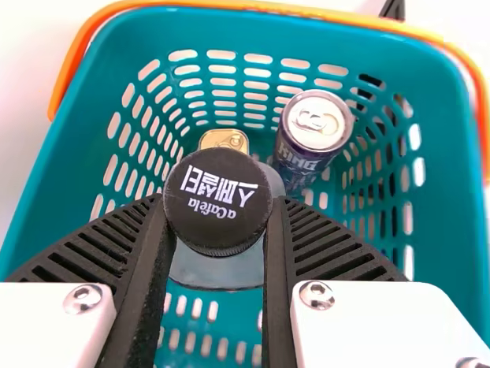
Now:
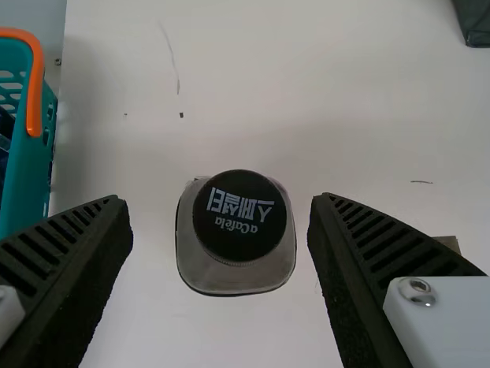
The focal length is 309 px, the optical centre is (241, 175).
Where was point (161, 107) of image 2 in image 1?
out of view
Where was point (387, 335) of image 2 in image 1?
on the gripper
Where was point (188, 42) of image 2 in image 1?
out of view
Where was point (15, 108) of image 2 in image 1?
hidden
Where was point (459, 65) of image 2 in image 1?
out of view
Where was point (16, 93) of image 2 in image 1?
hidden
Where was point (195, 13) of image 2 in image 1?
out of view
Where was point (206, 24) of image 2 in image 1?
out of view
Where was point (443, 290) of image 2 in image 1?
on the gripper
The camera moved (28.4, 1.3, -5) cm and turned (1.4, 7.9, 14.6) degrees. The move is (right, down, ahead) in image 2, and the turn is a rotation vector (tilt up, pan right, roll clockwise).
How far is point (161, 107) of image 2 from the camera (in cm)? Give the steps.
Same point in image 1: out of view, so can't triangulate
Estimated depth ≈ 32.7 cm
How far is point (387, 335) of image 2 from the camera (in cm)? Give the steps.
Same point in image 1: it moves with the camera, so can't triangulate
Estimated depth ≈ 6.5 cm
